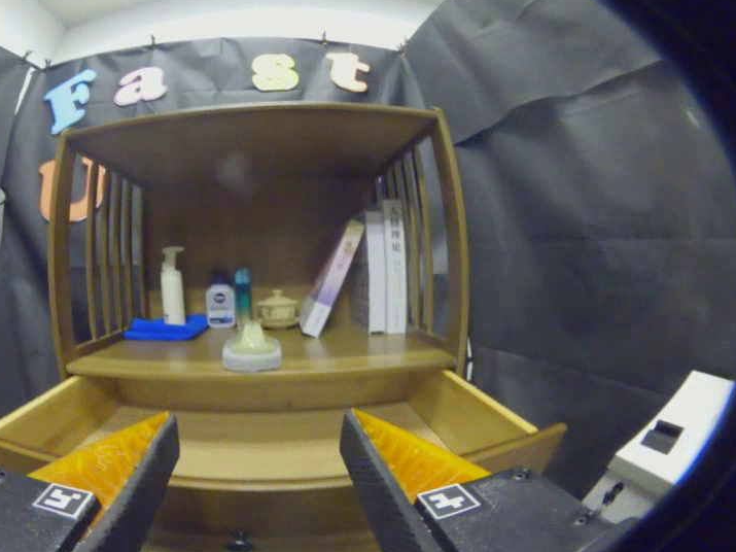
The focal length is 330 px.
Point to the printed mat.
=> not visible
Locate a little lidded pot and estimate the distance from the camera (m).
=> 278,309, 0.632 metres
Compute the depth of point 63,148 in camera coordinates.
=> 0.296 metres
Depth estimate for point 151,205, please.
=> 0.616 metres
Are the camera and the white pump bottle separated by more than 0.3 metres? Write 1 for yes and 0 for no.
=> 1
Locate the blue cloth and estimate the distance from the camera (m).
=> 166,329, 0.511 metres
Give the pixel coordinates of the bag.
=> not in the image
